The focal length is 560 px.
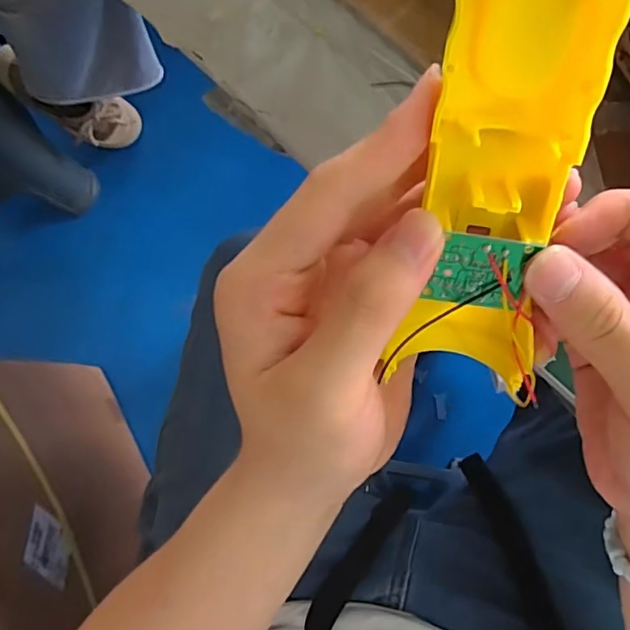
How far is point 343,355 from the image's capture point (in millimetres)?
154

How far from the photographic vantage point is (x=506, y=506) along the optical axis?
480mm

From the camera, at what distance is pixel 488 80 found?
0.148 meters

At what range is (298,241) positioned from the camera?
15.9 centimetres

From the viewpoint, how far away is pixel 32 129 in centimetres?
106.5

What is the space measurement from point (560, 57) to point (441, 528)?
0.413 m

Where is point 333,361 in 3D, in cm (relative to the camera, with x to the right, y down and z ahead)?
(0.7, 1.3, 15.5)

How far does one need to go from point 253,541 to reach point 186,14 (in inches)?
12.58

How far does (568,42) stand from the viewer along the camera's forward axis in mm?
136

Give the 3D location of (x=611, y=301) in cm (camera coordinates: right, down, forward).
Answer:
(8.8, -0.4, 15.1)

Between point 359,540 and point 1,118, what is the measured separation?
0.923 meters

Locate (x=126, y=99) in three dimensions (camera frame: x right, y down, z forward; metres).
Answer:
(-0.328, -0.399, 1.126)

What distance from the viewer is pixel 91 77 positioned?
3.167 ft

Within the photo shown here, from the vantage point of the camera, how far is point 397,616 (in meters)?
0.391

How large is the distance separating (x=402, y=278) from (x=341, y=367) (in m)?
0.030

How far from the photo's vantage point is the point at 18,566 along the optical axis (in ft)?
2.059

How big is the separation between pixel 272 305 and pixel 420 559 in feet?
1.157

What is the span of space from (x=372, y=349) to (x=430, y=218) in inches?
1.58
